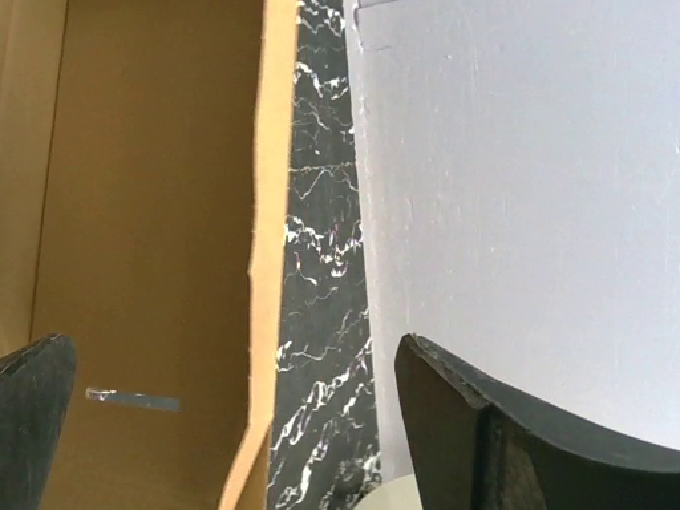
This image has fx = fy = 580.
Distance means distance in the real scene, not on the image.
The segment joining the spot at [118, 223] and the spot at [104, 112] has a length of 5.5 centimetres.
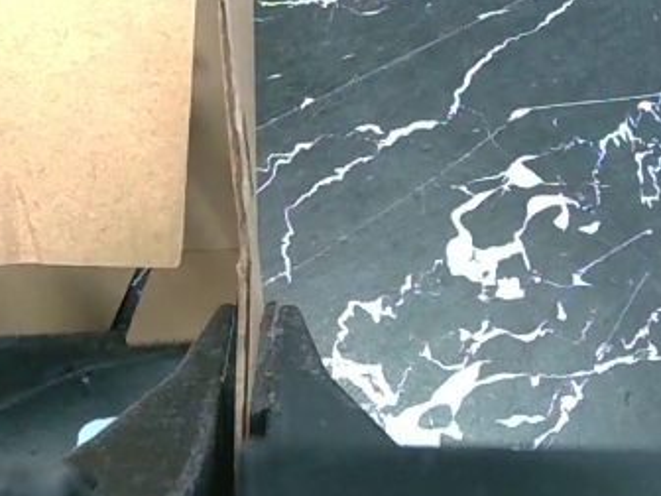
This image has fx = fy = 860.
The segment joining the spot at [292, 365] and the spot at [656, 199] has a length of 17.6 centimetres.
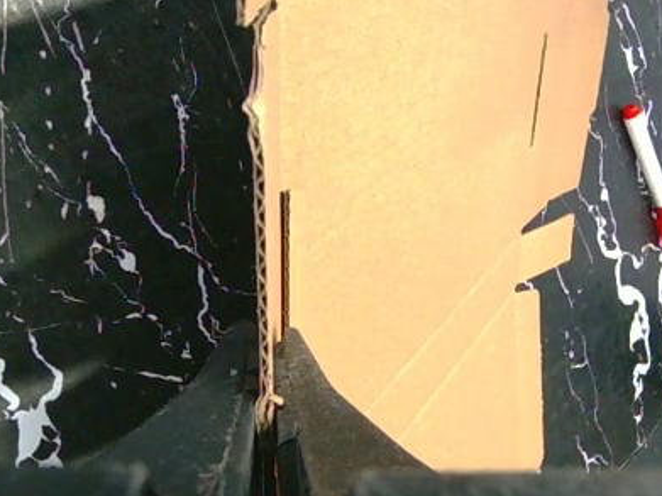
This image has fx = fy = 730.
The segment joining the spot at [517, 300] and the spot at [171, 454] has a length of 30.6 centimetres.
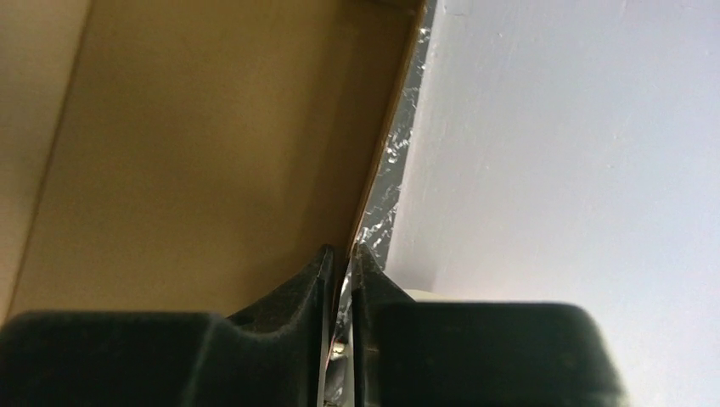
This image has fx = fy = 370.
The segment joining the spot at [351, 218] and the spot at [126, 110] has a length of 10.8 centimetres.
